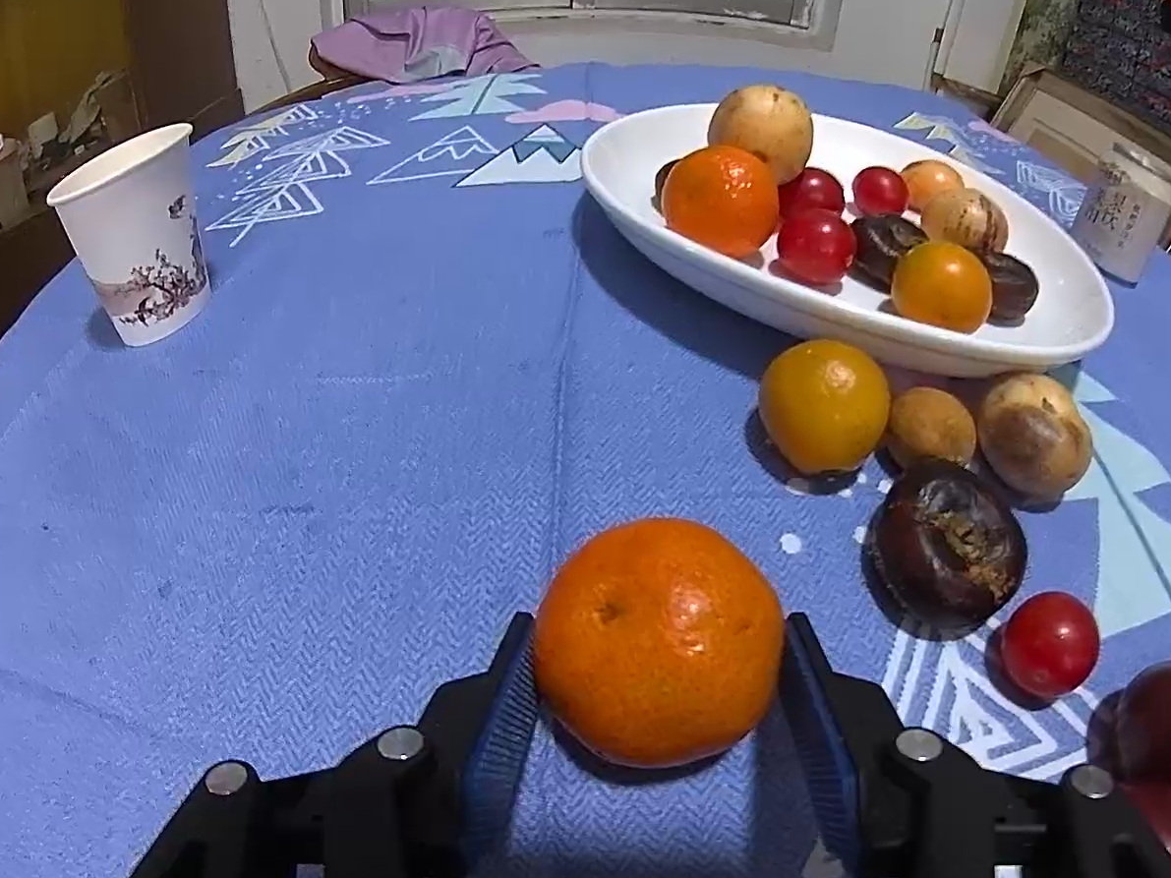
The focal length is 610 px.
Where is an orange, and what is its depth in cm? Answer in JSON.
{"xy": [660, 633], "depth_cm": 9.4}
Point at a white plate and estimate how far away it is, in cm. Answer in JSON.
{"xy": [1070, 319], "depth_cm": 22.6}
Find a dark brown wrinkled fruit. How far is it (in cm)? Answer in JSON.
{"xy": [950, 554], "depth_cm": 13.5}
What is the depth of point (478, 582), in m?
0.141
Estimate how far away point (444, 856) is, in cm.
6.0
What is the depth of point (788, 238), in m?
0.213
